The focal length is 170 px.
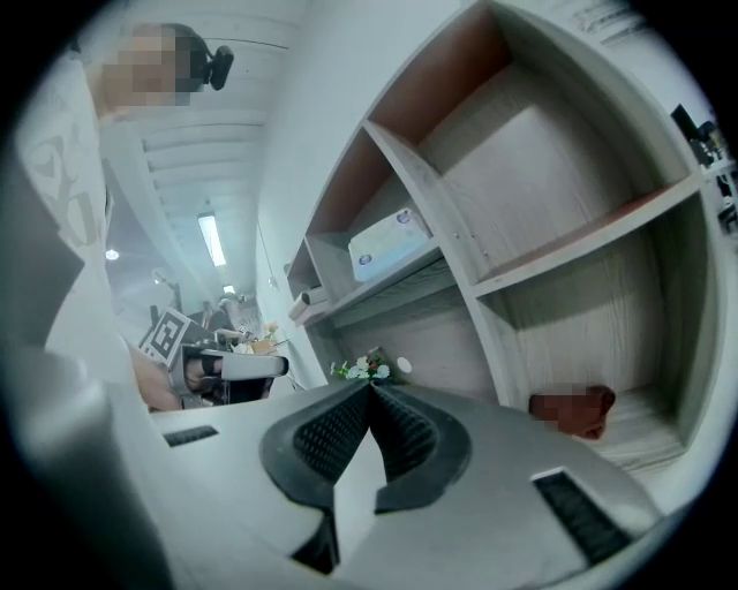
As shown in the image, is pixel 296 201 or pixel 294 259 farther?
pixel 296 201

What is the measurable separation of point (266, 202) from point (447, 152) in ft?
4.91

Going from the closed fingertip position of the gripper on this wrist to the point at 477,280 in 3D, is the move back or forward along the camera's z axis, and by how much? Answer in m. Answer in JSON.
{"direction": "forward", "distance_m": 0.075}

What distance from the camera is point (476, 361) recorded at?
0.30 m

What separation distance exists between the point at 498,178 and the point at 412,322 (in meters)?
0.34

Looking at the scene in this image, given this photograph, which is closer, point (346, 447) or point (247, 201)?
point (346, 447)

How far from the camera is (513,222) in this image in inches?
8.05

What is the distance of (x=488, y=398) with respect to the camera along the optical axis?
0.29 m

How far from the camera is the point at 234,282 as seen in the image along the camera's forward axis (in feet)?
10.42

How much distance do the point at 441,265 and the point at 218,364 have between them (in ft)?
1.19

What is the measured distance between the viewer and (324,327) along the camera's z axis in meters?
0.70

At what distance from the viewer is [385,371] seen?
454mm

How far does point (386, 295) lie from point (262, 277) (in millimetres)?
2377

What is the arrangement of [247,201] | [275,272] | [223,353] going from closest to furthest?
[223,353] → [275,272] → [247,201]

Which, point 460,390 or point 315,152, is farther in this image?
point 315,152

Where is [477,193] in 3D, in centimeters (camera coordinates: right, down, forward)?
(17.3, -15.8, 22.9)

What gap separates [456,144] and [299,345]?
5.531ft

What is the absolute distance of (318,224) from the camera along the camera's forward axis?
16.32 inches

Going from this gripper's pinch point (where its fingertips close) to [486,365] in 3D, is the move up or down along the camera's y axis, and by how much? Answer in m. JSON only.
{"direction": "down", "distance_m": 0.092}

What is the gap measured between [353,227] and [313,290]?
0.711 feet

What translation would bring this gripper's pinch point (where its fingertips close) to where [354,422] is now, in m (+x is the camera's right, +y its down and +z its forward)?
(-0.001, 0.019, -0.024)

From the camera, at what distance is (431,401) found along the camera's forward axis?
70mm

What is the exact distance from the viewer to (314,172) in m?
0.57

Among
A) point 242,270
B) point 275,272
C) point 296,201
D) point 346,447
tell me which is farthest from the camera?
point 242,270

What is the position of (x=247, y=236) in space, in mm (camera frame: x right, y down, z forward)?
(-1869, -845, 2281)

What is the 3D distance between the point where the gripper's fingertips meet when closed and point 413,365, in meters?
0.39

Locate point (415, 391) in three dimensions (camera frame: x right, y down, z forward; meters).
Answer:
(0.025, 0.054, 0.085)
